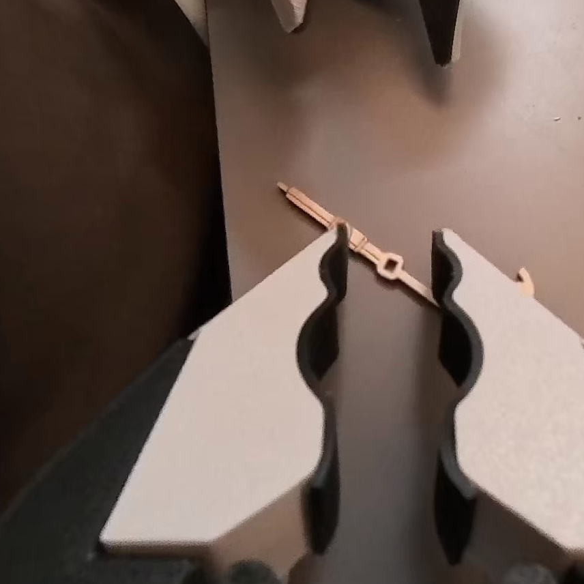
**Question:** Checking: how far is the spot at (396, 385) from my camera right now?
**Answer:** 0.152 m

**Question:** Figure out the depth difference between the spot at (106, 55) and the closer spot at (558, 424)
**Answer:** 0.124 m

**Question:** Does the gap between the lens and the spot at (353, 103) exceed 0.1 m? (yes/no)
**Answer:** yes

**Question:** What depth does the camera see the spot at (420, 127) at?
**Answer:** 0.175 m

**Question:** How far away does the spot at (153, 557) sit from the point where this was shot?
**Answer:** 0.068 m

